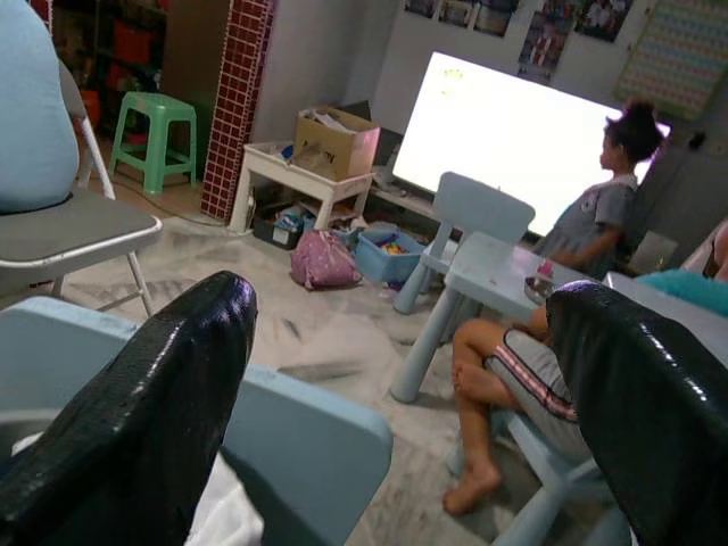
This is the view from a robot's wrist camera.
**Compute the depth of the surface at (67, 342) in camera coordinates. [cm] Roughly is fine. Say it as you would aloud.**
Forty-two centimetres.

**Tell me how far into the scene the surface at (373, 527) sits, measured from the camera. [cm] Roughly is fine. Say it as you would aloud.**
One hundred five centimetres.

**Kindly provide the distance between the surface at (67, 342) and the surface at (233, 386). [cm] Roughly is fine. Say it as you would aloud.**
Forty-one centimetres.

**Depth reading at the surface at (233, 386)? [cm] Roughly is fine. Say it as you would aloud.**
Nine centimetres.

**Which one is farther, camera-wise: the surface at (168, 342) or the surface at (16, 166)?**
The surface at (16, 166).

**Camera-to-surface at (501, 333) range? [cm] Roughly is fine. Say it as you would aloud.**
One hundred eighteen centimetres.

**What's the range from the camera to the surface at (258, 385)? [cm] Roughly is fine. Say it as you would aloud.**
Forty-one centimetres.

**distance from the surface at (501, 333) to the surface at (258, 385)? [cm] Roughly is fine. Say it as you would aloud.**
Ninety centimetres.

